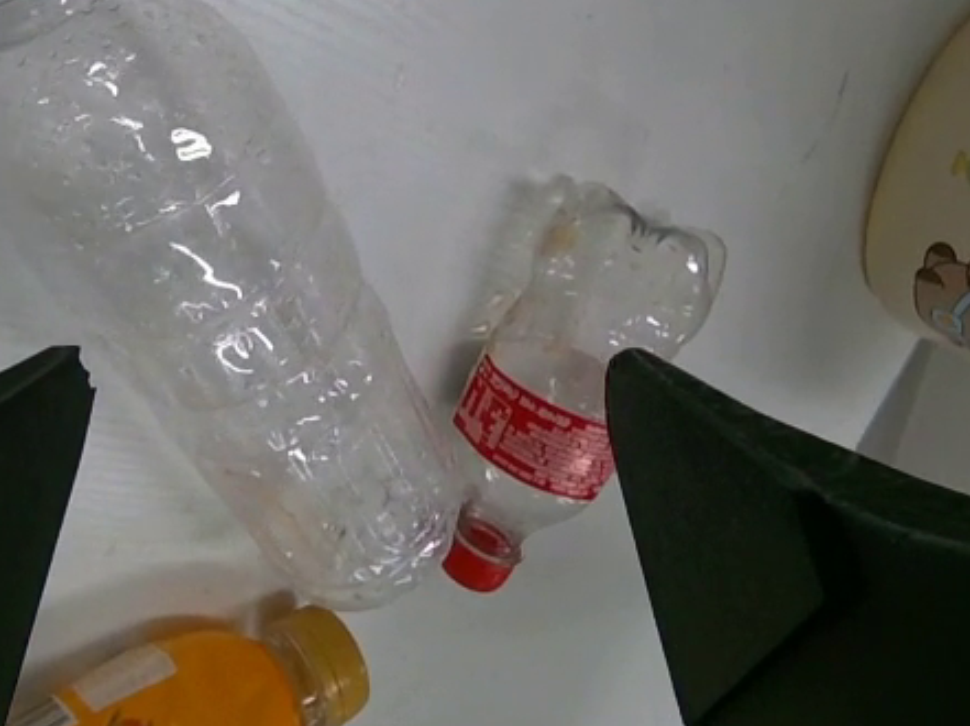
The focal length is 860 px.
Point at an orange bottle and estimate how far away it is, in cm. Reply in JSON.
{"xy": [203, 707], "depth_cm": 25.1}
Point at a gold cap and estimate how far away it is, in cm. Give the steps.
Position in the image: (311, 632)
Edge pixels: (295, 610), (351, 717)
Span in pixels = √((351 − 295)² + (717 − 610)²) = 121 px
True span ≈ 3.9 cm
Depth = focal length × true span ÷ span in pixels = 860 × 3.9 ÷ 121 = 27.7 cm
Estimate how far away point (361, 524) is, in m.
0.23
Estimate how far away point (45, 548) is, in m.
0.13
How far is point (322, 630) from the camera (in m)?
0.29
